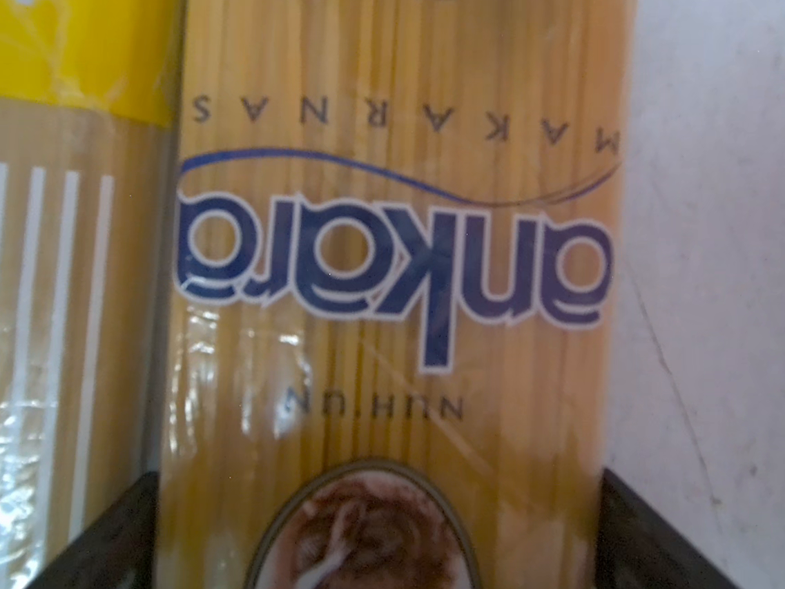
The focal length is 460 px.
(1) How far away from the viewer does the gold-and-navy bag at pixel <393, 221> sit? [mm] Return JSON.
Solution: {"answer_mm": 72}
(2) L/R offset to the gold-and-navy bag at pixel <393, 221> from the tips? [mm] Return JSON. Positive means right.
Solution: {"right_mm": 5}
